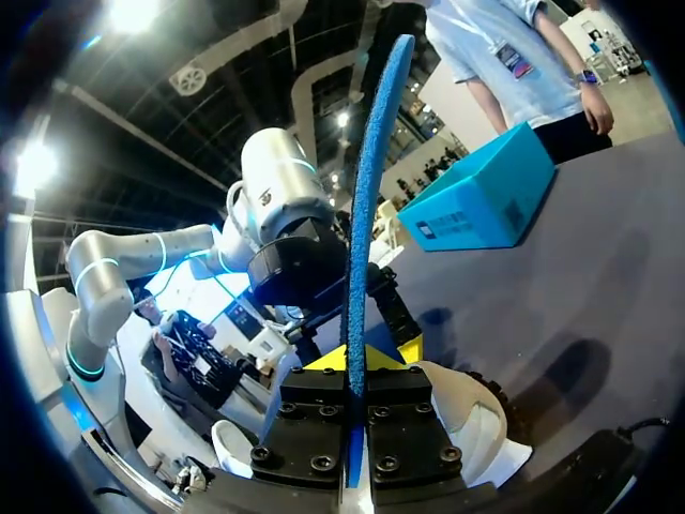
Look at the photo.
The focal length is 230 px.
Prompt: Depth estimate for pixel 246,117, please. Tell me briefly.
Response: It's roughly 14.1 ft from the lens.

Prompt: Distance of pixel 360,119 relative to pixel 384,344? Tell me briefly.
Response: Close to 27.8 ft.

Prompt: Which has the lower depth value, pixel 208,191 or pixel 322,134? Tell me briefly.
Response: Pixel 208,191 sits closer.

Prompt: Compared with pixel 166,297, is pixel 421,139 farther from the camera?
Response: yes

Prompt: Estimate depth: pixel 360,119. Tell me briefly.
Response: I'd estimate 22.9 ft.

Prompt: How far does pixel 384,344 lie from the point of view of this shot? Tell me briefly.
Response: The depth is 1.3 ft.

Prompt: How distant is pixel 246,117 from pixel 322,134? Tell me briefly.
Response: Roughly 9.9 ft in a straight line.

Prompt: Distance, pixel 421,139 to pixel 166,297? Tell me briefly.
Response: That's roughly 25.6 ft.

